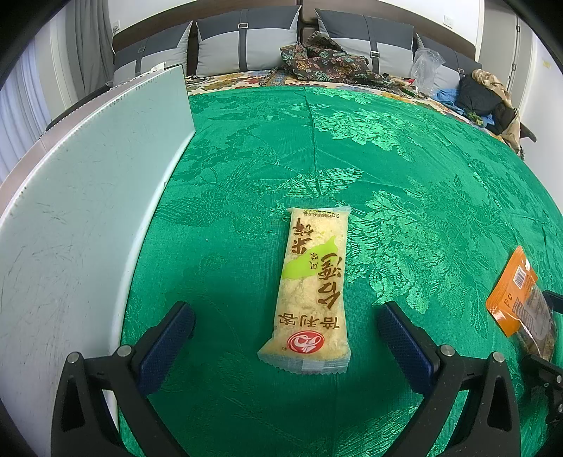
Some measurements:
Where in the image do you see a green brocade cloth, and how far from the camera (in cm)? [405, 148], 22 cm
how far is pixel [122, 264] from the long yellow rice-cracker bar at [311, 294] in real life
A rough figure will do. Straight line: 12 cm.
